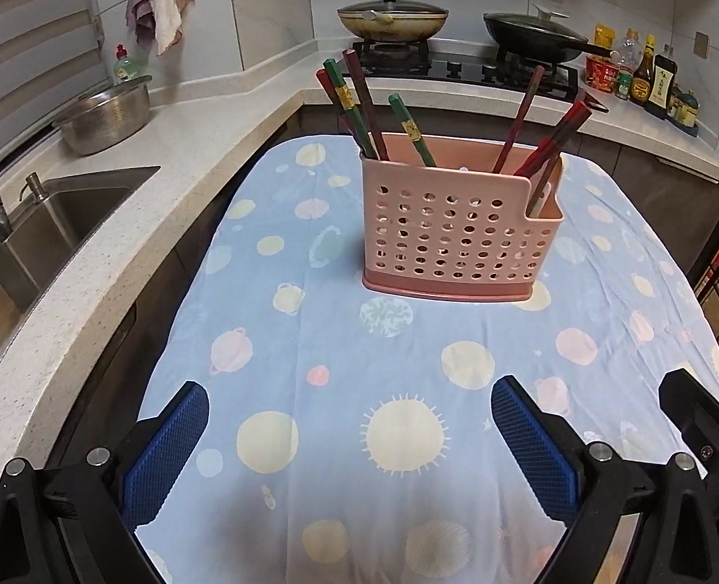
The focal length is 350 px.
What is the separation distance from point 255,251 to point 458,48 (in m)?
1.11

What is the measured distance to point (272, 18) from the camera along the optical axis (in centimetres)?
73.2

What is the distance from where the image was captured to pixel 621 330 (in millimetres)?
305

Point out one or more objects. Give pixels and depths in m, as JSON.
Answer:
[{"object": "metal colander", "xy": [105, 117], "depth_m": 0.529}, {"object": "blue dotted tablecloth", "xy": [323, 341], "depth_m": 0.317}, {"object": "pink perforated utensil holder", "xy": [459, 228], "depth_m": 0.283}]

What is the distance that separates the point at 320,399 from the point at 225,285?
0.17 m

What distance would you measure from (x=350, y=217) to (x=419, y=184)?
0.19 m

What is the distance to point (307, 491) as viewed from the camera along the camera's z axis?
22.8cm

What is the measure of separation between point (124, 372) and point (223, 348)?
13.5 cm

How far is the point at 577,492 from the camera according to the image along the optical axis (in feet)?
0.19

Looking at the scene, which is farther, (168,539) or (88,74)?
(88,74)

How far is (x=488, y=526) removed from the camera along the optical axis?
0.662ft

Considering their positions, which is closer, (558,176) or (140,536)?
(140,536)

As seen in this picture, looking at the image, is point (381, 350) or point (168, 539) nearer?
point (168, 539)

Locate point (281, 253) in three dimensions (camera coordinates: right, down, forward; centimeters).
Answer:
(-9.0, -4.5, 39.5)

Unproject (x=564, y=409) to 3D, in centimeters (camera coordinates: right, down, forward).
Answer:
(18.2, 10.5, 25.9)

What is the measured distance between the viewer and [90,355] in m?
0.27

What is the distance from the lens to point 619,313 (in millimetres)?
321

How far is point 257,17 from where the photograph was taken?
65.8 centimetres
